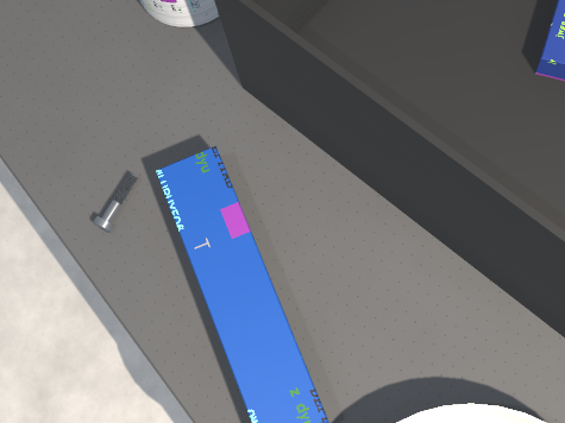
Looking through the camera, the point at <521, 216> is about 56.6 centimeters away.
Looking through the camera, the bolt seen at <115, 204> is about 75.1 centimeters away.
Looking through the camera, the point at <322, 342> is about 71.6 centimeters away.
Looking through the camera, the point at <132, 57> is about 79.9 centimeters away.
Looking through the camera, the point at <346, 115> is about 64.6 centimeters away.
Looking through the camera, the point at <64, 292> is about 146.3 centimeters away.
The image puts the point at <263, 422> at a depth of 66.5 centimeters.
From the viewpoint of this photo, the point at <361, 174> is 73.6 centimeters away.
